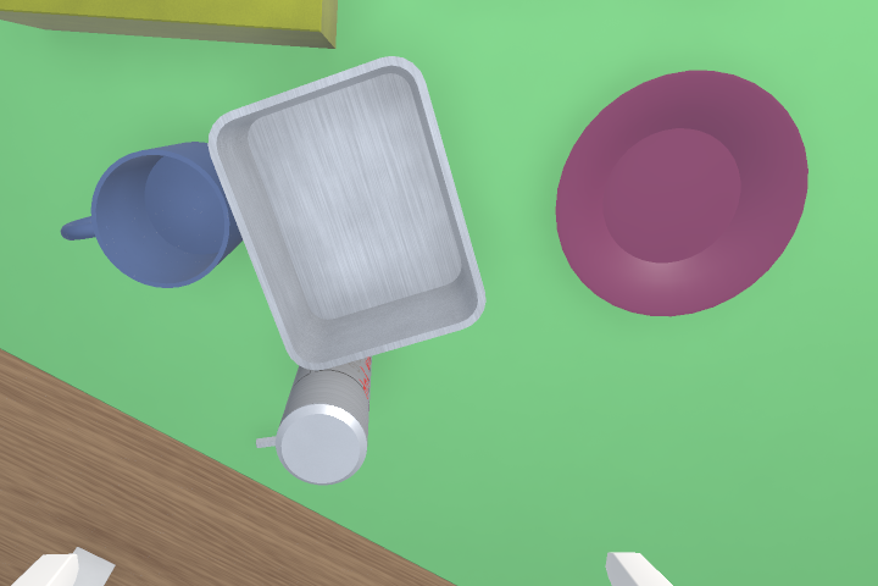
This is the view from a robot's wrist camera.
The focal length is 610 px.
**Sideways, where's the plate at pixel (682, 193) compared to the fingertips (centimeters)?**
right 23.4 centimetres

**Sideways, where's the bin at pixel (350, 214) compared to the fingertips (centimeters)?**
right 0.2 centimetres

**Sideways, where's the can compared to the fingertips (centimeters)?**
left 1.2 centimetres

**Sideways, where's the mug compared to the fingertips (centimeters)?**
left 13.5 centimetres

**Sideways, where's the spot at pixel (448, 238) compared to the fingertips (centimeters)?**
right 7.3 centimetres

